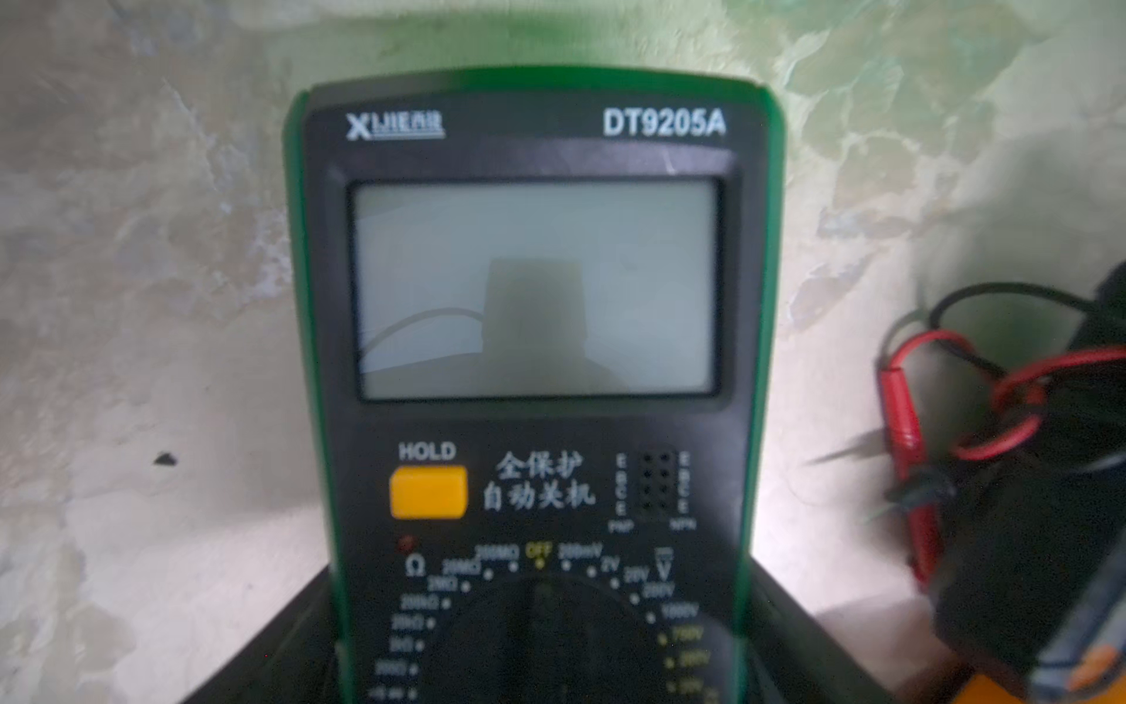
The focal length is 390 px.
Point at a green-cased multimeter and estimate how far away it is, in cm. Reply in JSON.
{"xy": [533, 221], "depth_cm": 6.4}
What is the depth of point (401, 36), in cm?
10.1
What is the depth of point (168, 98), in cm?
9.6
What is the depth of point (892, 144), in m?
0.12
